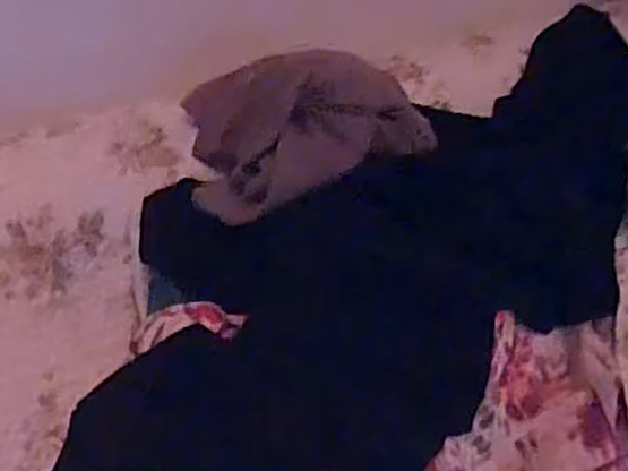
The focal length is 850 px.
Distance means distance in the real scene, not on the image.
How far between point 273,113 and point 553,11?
1.625 ft

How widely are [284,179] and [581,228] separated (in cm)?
27.5

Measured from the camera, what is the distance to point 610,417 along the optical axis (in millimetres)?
700

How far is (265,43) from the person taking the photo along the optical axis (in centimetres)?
107.3

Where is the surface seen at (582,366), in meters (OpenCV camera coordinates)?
(0.225, 0.110, 0.732)

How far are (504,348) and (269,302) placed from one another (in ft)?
0.653

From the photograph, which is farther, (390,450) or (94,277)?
(94,277)

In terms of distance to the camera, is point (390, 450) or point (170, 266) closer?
point (390, 450)

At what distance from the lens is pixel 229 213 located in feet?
2.298

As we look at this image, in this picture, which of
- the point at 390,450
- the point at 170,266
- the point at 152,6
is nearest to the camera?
the point at 390,450

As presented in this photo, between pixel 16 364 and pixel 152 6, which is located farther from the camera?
pixel 152 6

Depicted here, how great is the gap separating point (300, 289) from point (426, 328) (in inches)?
4.37

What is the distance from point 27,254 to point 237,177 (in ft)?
0.644

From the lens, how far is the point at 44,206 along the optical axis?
2.398 ft

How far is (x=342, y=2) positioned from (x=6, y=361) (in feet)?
2.043

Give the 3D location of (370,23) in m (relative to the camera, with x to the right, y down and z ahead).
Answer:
(0.072, -0.272, 1.091)

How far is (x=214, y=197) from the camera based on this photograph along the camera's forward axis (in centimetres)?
71.7

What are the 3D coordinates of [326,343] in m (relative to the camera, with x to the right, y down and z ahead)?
(0.010, 0.091, 0.715)

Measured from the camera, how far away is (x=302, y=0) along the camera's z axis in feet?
3.524

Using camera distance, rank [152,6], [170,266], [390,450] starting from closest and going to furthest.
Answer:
1. [390,450]
2. [170,266]
3. [152,6]

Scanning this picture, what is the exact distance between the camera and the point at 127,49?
1.009 metres

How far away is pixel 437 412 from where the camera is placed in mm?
681

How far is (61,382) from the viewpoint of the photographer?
0.755 m
